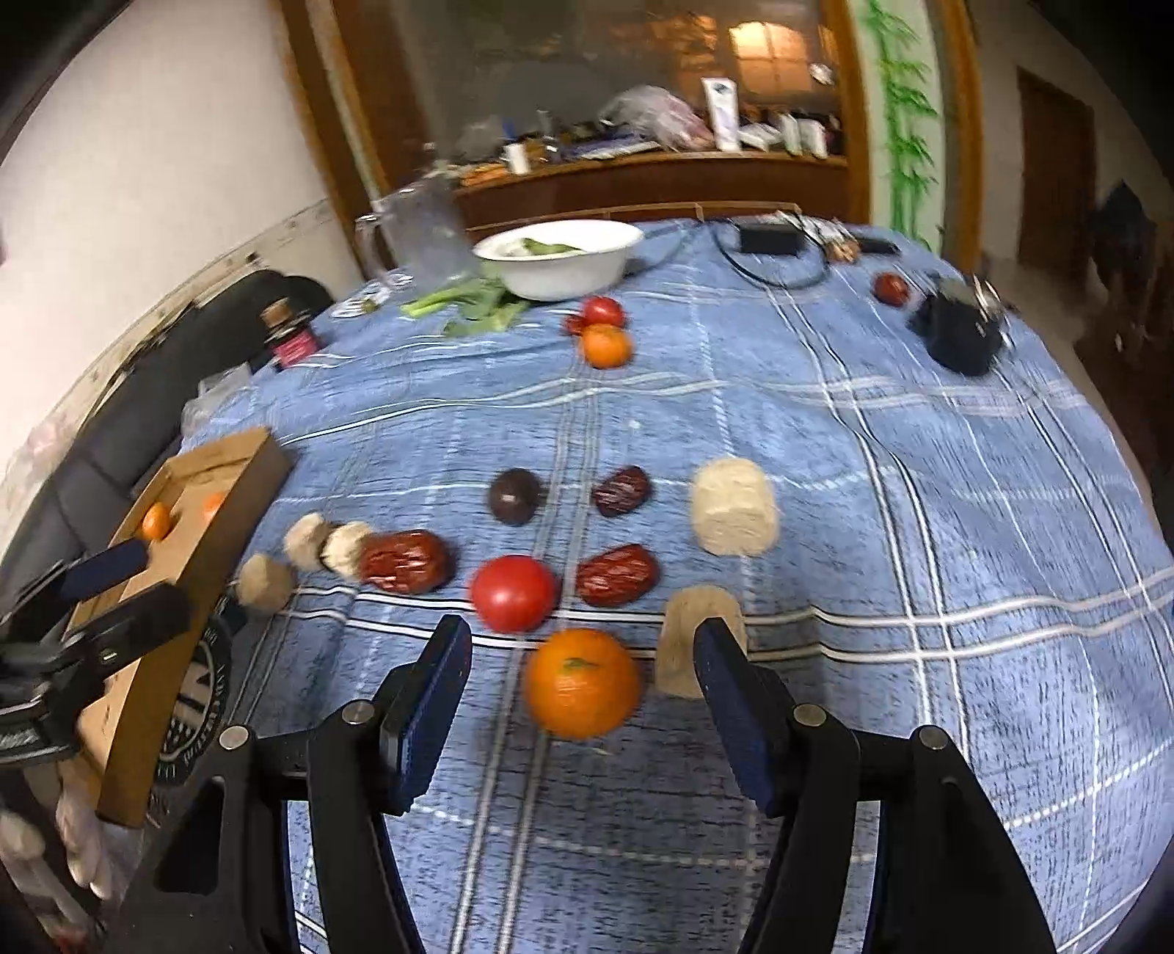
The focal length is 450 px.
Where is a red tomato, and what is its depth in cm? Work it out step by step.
Pixel: (512, 591)
Edges: (468, 594), (560, 594)
Size in pixels = 560 − 468 = 92 px
True size ≈ 3.4 cm
Distance from the camera = focal length × true size / size in pixels = 450 × 3.4 / 92 = 16.6 cm
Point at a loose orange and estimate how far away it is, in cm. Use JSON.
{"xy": [584, 683], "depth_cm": 12.5}
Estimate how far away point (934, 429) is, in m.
0.191
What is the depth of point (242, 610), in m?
0.208
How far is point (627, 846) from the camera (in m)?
0.109
